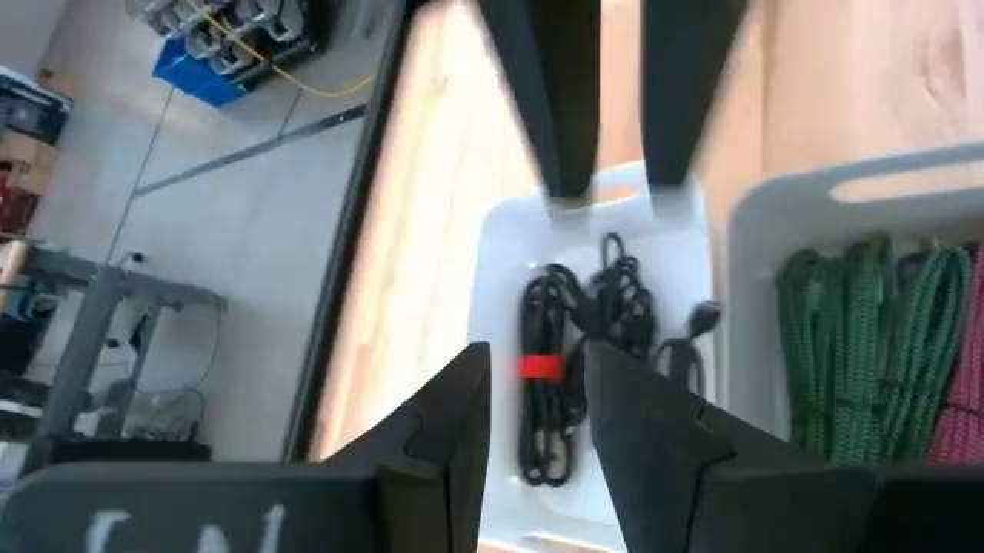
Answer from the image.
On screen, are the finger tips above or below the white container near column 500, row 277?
The finger tips appear below the white container near column 500, row 277 in the camera image.
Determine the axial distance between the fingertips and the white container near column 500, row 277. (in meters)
About 0.205 meters, forward only.
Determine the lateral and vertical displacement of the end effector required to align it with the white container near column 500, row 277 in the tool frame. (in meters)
The gripper should go 0.008 meters left and 0.052 meters down.
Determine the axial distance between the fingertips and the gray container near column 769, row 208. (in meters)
About 0.119 meters, forward only.
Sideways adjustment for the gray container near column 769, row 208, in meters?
From here, 0.110 meters right.
